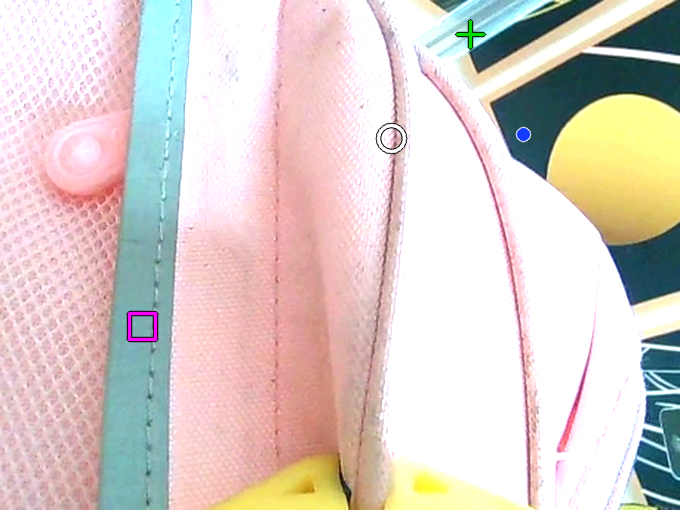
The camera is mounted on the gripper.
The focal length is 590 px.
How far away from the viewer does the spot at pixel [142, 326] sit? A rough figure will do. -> Somewhere near 12 cm.
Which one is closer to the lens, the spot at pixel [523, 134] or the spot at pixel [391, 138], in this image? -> The spot at pixel [391, 138].
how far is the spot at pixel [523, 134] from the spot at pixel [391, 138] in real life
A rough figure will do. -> It comes to 70 cm.
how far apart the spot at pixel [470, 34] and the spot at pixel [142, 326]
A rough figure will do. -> It comes to 75 cm.
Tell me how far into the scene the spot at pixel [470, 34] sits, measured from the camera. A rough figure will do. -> I'd say 77 cm.
